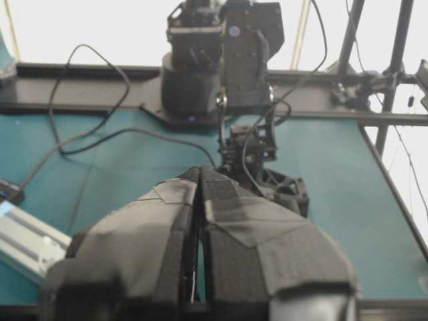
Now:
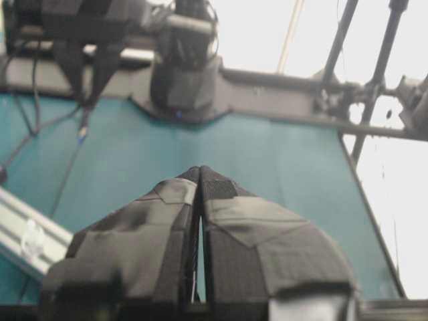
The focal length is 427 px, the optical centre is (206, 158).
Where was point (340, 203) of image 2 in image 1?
[367, 196]
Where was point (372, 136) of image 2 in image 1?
[395, 126]
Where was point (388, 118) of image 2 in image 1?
[410, 105]
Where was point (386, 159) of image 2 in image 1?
[412, 147]
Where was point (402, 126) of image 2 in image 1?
[425, 112]
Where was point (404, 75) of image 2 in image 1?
[423, 60]
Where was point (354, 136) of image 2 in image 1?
[376, 127]
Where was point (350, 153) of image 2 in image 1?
[373, 144]
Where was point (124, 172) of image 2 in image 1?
[140, 181]
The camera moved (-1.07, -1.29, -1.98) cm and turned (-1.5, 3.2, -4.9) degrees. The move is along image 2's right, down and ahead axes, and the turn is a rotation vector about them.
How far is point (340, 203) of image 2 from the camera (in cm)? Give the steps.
Same point in image 1: (367, 196)
Lens distortion: small
Corrected for the turn = (367, 196) rotated by (1.5, -3.2, 4.9) degrees = (337, 196)
Disparity in y = 196 - 203 = -7 px, too small to triangulate
Depth by eye ≈ 67.7 cm
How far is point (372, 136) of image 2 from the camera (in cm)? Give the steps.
Same point in image 1: (395, 126)
Lens distortion: small
Corrected for the turn = (395, 126) rotated by (1.5, -3.2, 4.9) degrees = (370, 131)
Disparity in y = 131 - 136 = -5 px, too small to triangulate
Depth by eye ≈ 83.9 cm
